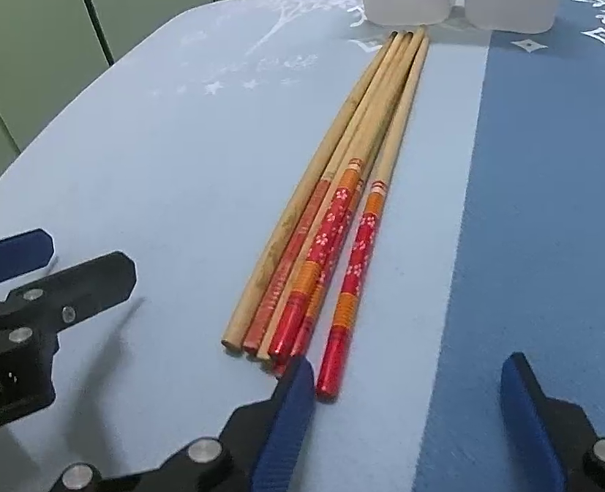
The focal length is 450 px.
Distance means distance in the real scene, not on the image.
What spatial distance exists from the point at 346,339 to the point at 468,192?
0.258ft

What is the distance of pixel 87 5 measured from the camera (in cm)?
118.9

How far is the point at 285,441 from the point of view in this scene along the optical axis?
0.309ft

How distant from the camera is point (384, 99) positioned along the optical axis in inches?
8.54

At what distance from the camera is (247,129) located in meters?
0.237

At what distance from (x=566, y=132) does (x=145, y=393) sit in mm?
207

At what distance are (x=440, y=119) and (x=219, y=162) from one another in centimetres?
11.1

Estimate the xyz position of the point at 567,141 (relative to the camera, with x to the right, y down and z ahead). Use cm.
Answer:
(11.7, -4.9, 17.3)

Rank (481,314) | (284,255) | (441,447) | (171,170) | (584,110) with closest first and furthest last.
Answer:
1. (441,447)
2. (481,314)
3. (284,255)
4. (584,110)
5. (171,170)

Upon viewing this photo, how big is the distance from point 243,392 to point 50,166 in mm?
246

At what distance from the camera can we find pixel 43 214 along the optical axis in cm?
24.3

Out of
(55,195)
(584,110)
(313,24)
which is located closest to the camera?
(584,110)

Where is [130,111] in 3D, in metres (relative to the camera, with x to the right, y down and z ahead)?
(-0.129, -0.095, 0.301)

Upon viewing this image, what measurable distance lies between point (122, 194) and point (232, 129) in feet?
0.229

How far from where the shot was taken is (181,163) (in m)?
0.232

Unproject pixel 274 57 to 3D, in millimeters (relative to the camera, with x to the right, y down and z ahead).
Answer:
(-24, -131, 297)

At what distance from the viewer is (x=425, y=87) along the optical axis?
22.5 cm

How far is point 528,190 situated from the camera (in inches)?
6.25

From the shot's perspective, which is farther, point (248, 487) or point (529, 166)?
point (529, 166)

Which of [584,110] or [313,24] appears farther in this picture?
[313,24]

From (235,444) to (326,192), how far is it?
0.384 feet

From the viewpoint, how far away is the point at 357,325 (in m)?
0.140
